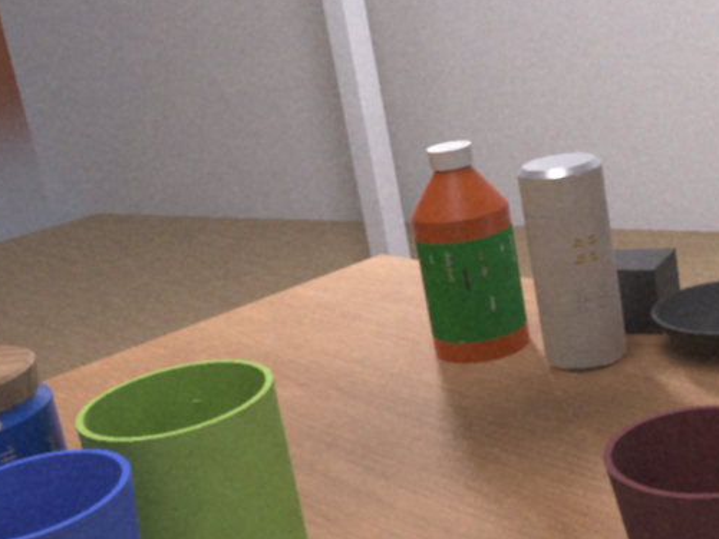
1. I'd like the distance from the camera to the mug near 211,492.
48.4 centimetres
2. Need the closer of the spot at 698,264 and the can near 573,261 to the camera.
the can near 573,261
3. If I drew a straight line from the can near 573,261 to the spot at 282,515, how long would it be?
29.7 centimetres
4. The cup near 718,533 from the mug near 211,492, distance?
19.9 centimetres
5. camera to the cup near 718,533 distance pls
41.5 centimetres
